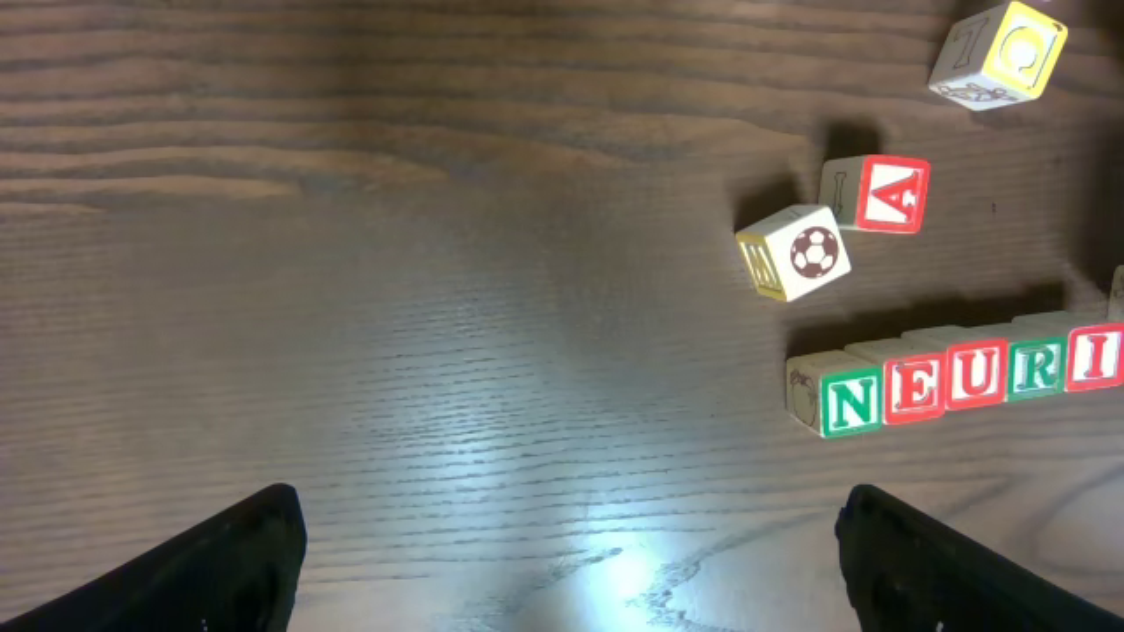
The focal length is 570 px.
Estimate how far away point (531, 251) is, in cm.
24.8
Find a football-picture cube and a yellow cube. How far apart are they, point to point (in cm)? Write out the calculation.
Football-picture cube: pixel (794, 251), depth ≈ 23.0 cm
Yellow cube: pixel (1001, 50), depth ≈ 22.7 cm
Gap across the image ≈ 11.6 cm
Depth gap = 23.0 - 22.7 = 0.3 cm
Distance = √(gap across the image² + depth gap²) = √(11.6² + 0.3²) = 11.6 cm
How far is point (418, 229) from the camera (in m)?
0.240
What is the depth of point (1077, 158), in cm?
27.2
